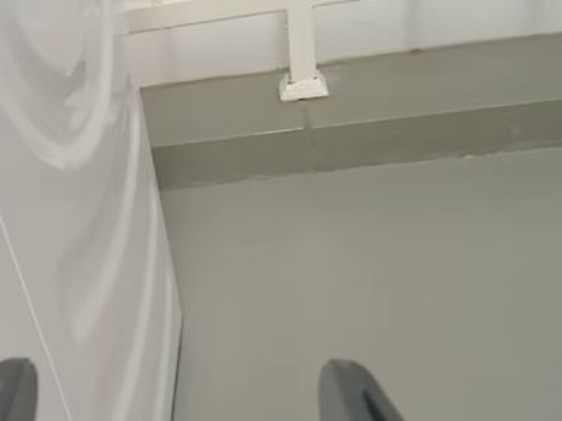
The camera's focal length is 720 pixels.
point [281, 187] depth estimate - 1042 mm
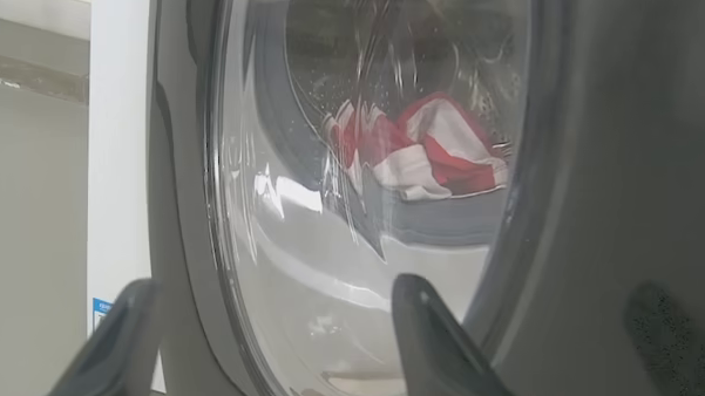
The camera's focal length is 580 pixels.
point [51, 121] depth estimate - 1152 mm
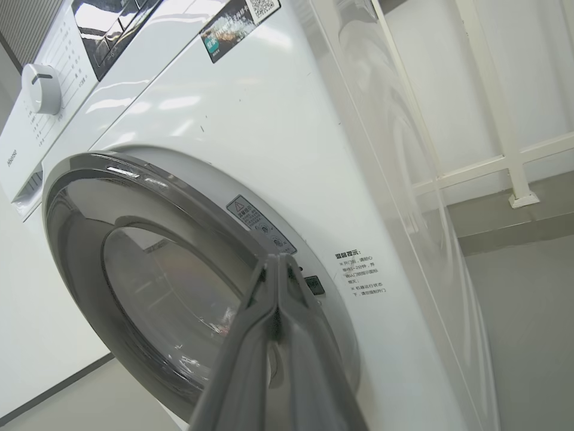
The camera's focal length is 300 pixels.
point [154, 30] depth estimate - 228 mm
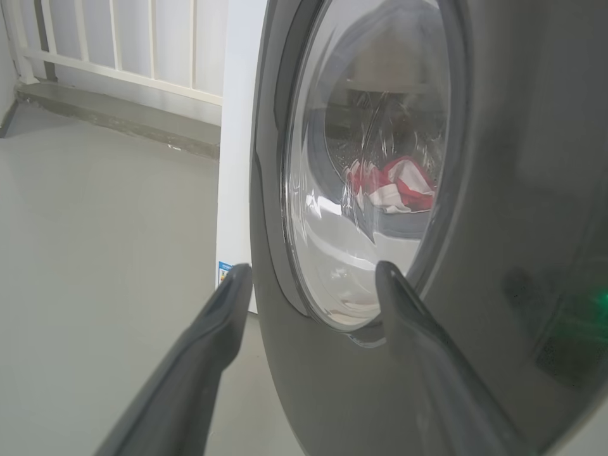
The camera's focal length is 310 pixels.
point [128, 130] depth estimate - 1346 mm
